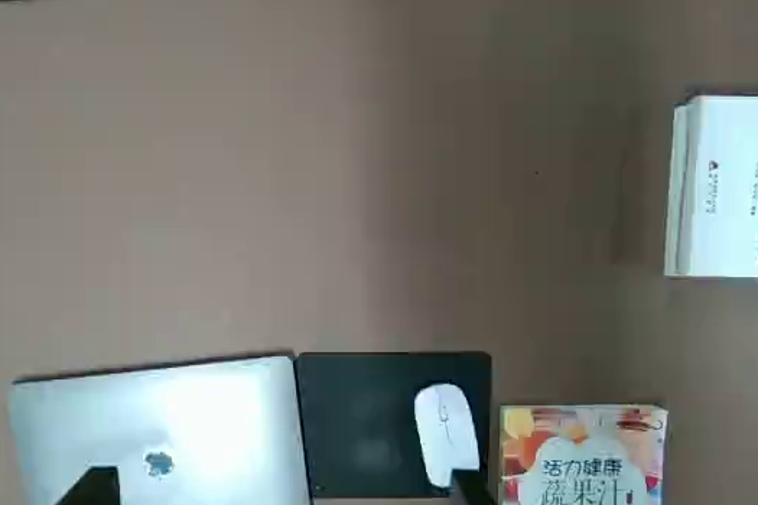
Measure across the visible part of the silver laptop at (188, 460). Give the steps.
Physical size ≈ 30.6 cm
Opposite edges: (22, 477), (302, 449)
Size in the image = √((302 − 22)² + (477 − 449)²) = 281 px
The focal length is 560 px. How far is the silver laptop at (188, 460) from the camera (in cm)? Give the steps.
Distance = focal length × physical size / size in the image = 560 × 30.6 / 281 = 61.0 cm
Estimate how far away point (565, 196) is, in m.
0.575
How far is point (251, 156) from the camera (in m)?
0.569
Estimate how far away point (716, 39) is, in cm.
55.7
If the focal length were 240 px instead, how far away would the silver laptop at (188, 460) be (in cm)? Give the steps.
Distance = focal length × physical size / size in the image = 240 × 30.6 / 281 = 26.1 cm
